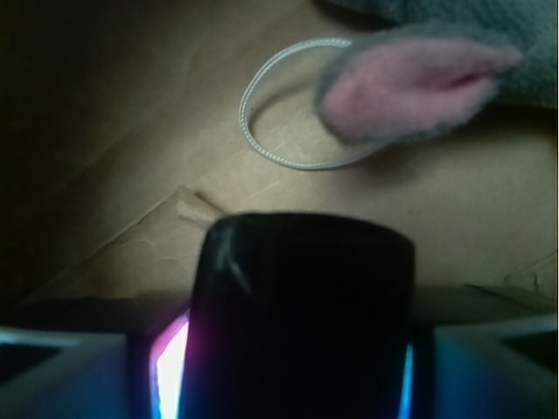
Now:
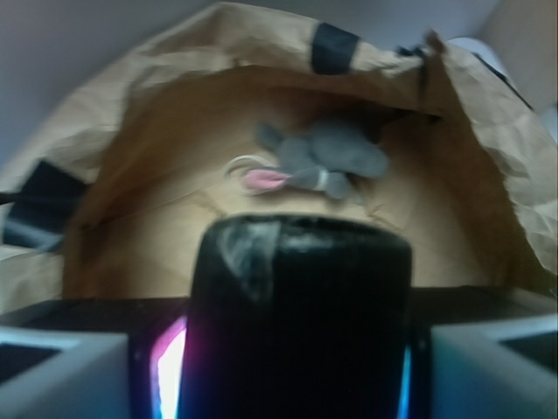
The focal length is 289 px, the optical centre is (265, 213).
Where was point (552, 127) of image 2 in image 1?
out of view
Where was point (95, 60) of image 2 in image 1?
out of view
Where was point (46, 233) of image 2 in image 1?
out of view
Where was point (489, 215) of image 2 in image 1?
out of view
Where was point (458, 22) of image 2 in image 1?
out of view
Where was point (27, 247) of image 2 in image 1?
out of view
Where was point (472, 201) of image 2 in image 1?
out of view
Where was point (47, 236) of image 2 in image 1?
out of view
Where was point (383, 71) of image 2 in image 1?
out of view
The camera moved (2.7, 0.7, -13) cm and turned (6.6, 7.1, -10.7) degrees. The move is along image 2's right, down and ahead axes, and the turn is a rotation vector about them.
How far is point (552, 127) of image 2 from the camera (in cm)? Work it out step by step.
Match in image 1: out of view, so can't triangulate
Depth ≈ 19.1 cm
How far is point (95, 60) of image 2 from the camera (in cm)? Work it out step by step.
Match in image 1: out of view, so can't triangulate
Depth ≈ 13.2 cm
